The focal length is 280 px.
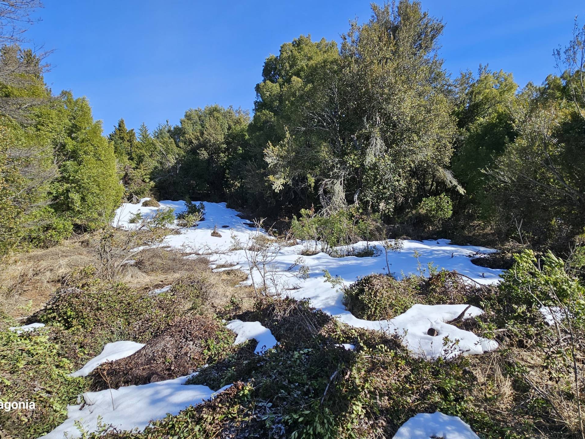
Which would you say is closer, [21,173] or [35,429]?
[35,429]

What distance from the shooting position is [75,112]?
10.0m

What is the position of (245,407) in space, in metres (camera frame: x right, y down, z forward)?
(-0.36, 1.45, 2.20)

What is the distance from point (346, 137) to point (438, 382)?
1071cm

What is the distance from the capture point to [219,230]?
1288 centimetres

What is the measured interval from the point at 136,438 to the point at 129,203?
53.1 feet

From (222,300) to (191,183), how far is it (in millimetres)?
19560

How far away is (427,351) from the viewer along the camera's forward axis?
2990 mm

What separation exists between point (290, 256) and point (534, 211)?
20.3 feet

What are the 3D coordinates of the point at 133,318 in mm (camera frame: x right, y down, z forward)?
(-2297, 1436, 4214)

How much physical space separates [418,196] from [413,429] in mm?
12746

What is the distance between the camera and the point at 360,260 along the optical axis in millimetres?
6431

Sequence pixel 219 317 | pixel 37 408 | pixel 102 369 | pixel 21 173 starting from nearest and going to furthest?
pixel 37 408 < pixel 102 369 < pixel 219 317 < pixel 21 173

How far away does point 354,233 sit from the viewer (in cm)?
872

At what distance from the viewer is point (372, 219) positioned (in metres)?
9.50

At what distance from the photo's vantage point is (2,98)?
7853 mm

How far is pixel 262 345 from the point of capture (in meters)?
3.48

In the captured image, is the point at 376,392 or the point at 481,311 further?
the point at 481,311

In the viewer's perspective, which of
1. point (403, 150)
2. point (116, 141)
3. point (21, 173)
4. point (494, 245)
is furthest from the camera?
point (116, 141)

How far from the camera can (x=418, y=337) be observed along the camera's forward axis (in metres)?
3.22

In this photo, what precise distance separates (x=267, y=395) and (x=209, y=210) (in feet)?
51.8

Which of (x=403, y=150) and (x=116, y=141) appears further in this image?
(x=116, y=141)

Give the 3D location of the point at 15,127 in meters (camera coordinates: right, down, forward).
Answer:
(-7.25, -2.42, 7.74)
